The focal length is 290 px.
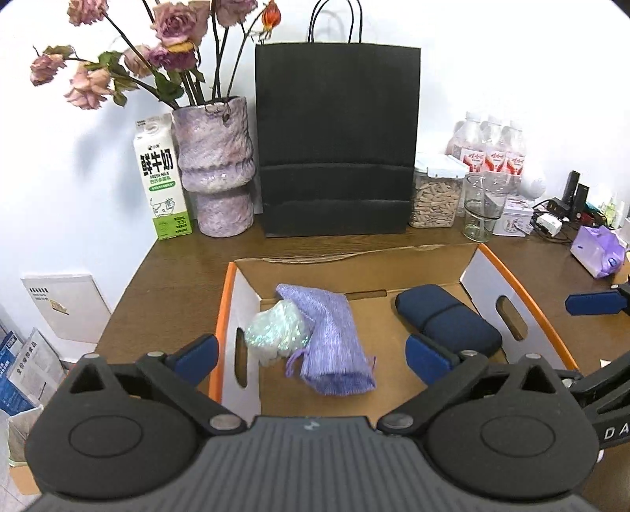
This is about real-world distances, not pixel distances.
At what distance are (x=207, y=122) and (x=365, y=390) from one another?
0.42 metres

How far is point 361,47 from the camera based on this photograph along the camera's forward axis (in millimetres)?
350

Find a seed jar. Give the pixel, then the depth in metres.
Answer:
(435, 197), 0.496 metres

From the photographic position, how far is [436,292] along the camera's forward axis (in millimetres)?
337

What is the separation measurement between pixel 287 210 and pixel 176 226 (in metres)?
0.22

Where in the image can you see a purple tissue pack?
(599, 252)

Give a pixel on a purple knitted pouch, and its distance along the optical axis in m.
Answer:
(335, 343), 0.262 m

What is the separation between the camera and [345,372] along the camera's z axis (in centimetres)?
24.6

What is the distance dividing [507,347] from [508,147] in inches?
18.11

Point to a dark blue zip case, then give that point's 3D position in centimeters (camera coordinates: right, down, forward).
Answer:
[449,319], at (15.0, 6.1, 29.5)

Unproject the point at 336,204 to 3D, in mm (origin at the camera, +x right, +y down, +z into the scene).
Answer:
(41, -100, 493)

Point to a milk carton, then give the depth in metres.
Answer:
(162, 177), 0.463 metres

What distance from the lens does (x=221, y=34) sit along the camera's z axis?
309 mm

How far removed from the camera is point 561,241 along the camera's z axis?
496 millimetres

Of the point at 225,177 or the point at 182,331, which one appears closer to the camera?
the point at 182,331

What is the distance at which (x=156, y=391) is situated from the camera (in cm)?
7.3

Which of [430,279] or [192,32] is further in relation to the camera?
[430,279]

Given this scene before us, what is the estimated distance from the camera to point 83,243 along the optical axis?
0.64m

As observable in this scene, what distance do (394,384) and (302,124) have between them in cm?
38.2

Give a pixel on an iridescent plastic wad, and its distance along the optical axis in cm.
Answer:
[276,331], 27.8 cm

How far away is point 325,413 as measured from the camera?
0.26 metres

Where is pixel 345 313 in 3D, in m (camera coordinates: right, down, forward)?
(0.039, 0.058, 0.339)

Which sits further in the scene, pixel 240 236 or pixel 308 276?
pixel 240 236
